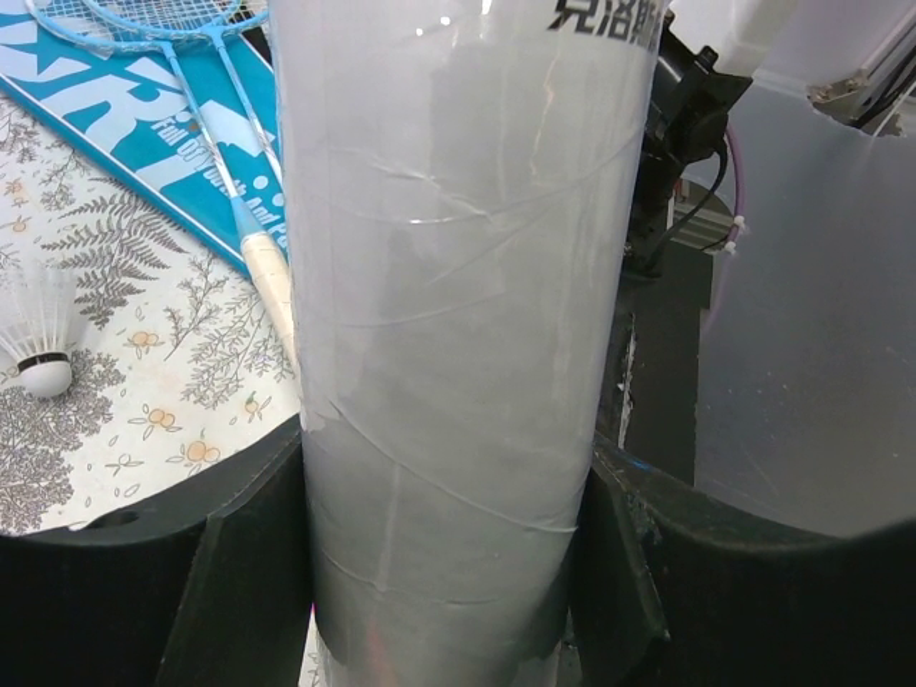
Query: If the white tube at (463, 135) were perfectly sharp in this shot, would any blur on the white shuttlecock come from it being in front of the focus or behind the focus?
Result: Behind the focus
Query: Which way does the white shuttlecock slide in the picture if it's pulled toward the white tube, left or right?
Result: Right
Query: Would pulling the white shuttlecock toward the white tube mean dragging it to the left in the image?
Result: No
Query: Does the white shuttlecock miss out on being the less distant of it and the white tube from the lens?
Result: Yes
